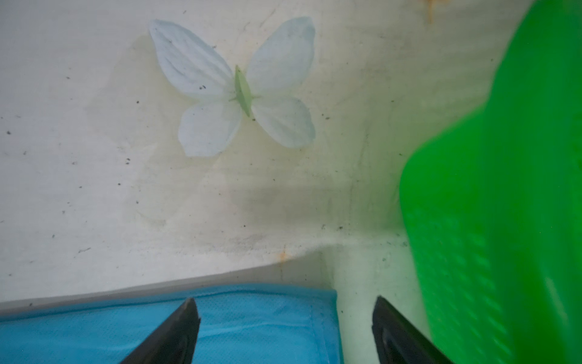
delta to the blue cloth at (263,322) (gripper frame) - Left: 2 centimeters; down: 4 centimeters; forward: 2 centimeters
